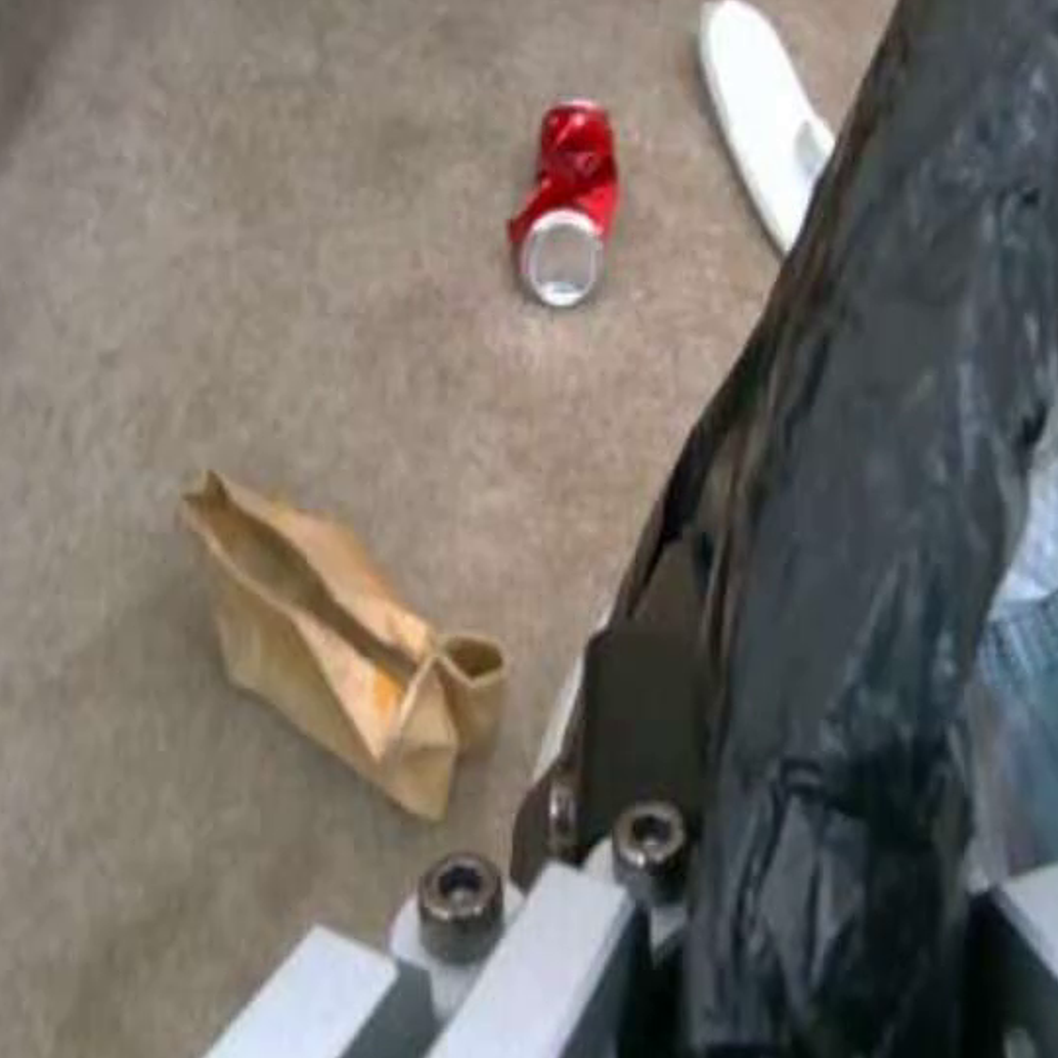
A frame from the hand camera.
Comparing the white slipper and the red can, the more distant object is the white slipper.
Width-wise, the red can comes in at 5.9 centimetres.
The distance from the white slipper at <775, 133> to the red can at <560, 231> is 19.5 centimetres.
